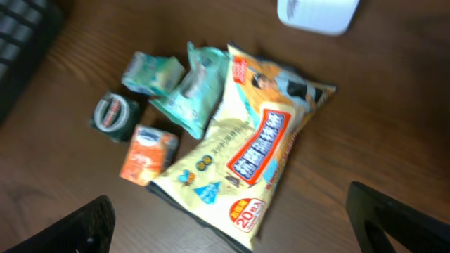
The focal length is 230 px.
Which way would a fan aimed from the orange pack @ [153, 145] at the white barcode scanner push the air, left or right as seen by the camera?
right
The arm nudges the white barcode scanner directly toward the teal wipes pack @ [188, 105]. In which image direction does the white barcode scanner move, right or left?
left
